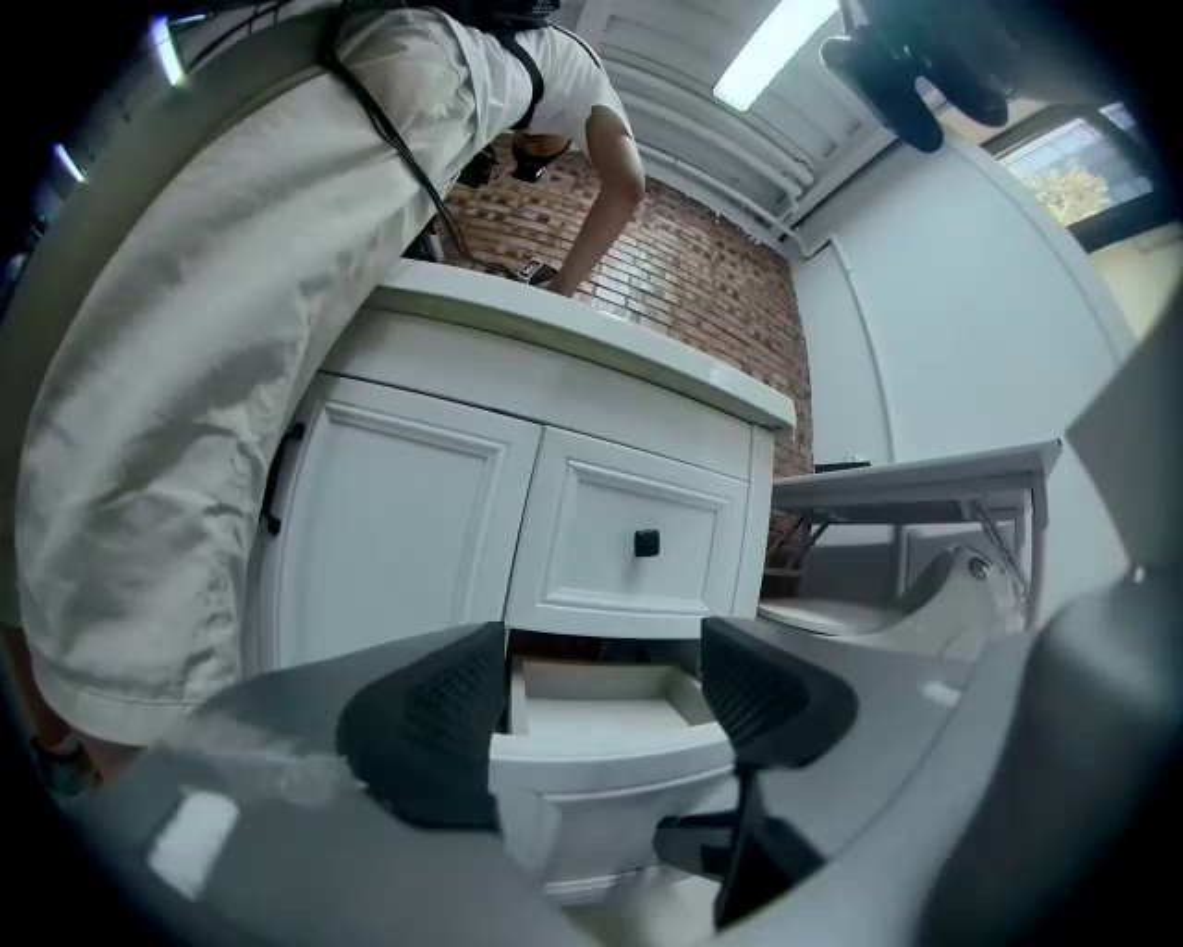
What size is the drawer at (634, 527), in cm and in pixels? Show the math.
Real size ≈ 21.6 cm
Edges: (613, 635), (649, 454)
Apparent size = √((649 - 613)² + (635 - 454)²) = 185 px
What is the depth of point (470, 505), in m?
0.274
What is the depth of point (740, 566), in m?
0.349
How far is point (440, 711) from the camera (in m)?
0.050
